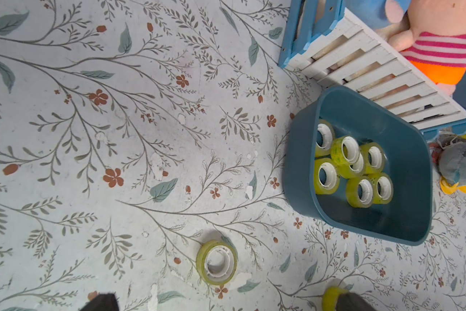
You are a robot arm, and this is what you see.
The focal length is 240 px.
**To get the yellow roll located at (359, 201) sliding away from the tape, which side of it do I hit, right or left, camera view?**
Left

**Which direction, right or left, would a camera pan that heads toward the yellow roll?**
Right

